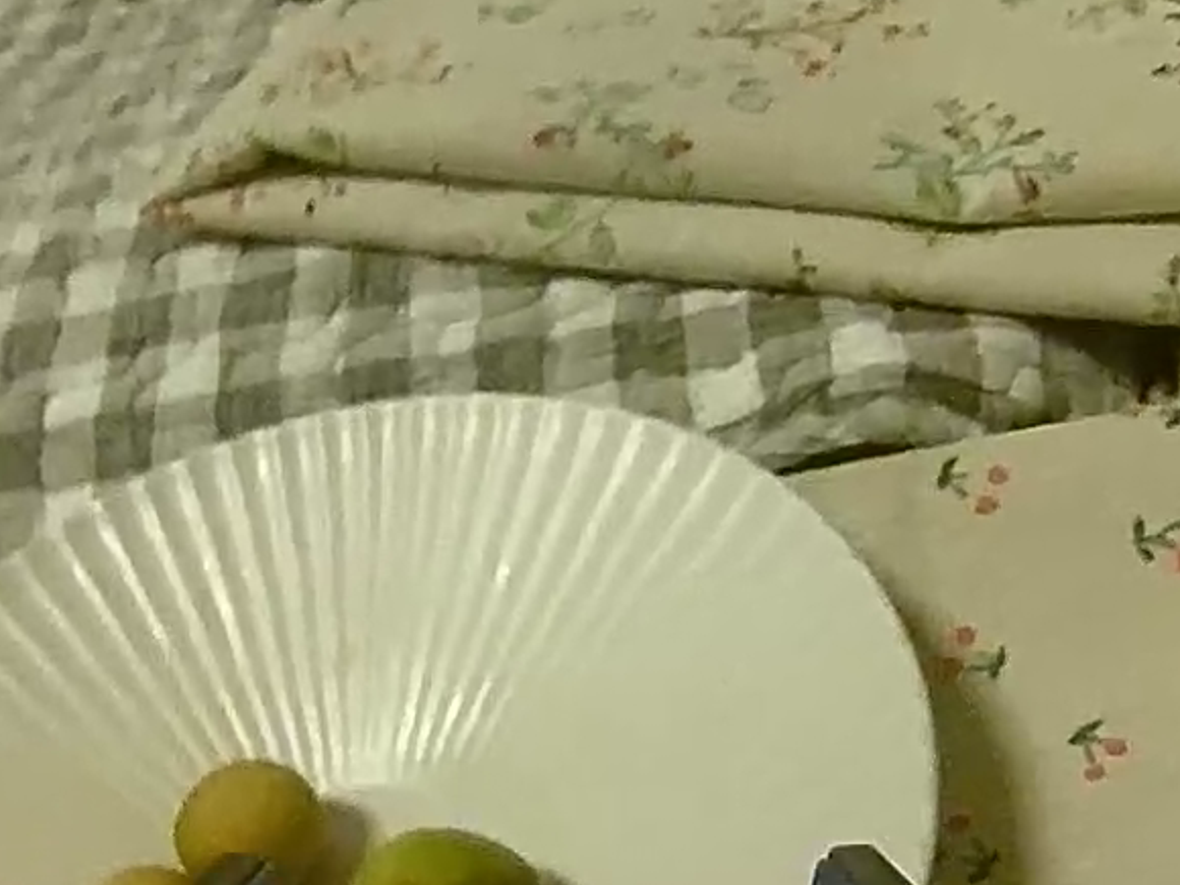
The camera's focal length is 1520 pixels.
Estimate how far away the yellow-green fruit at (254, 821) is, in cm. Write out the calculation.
True size ≈ 2.8 cm
Endpoints: (177, 812), (329, 830)
Size in the image = √((329 - 177)² + (830 - 812)²) = 153 px
Distance from the camera = focal length × true size / size in the image = 1520 × 2.8 / 153 = 27.8 cm
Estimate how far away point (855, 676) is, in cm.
23.7
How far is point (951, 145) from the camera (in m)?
0.33
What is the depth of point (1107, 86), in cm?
32.8
